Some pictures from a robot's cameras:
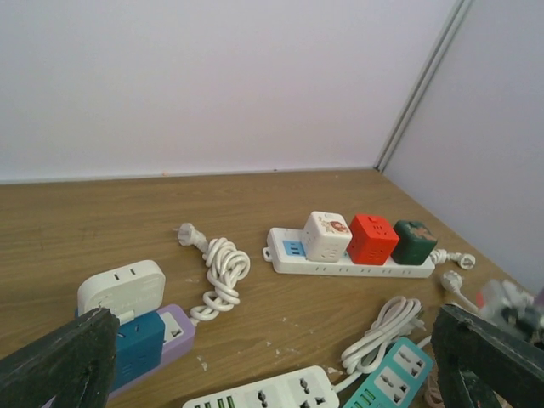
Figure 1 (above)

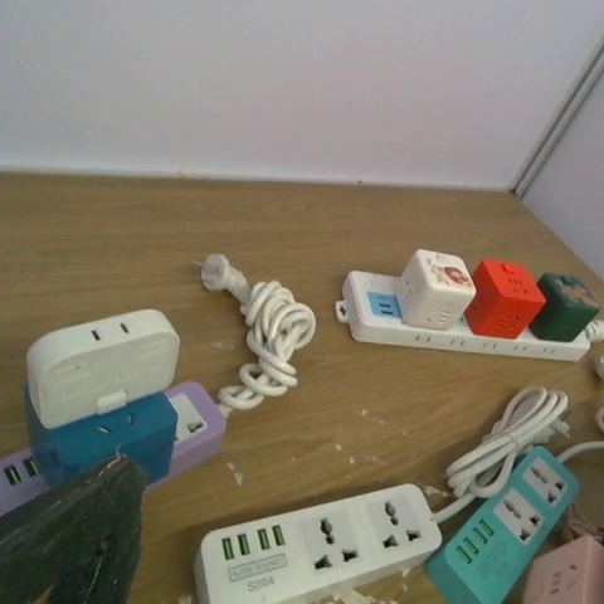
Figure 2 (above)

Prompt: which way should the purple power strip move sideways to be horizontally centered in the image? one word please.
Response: right

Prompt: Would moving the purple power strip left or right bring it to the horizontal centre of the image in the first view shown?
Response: right

